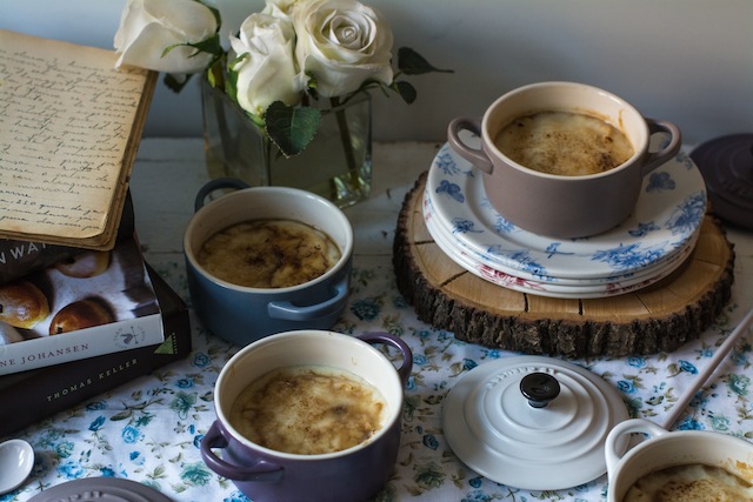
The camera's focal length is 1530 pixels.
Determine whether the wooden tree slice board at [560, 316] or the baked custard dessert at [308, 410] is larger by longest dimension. The wooden tree slice board.
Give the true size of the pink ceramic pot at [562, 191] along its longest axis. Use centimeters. Around 13.3 cm long.
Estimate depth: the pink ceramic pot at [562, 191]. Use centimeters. Its depth is about 89.4 cm.
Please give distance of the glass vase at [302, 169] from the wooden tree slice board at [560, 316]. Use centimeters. approx 20.5 cm
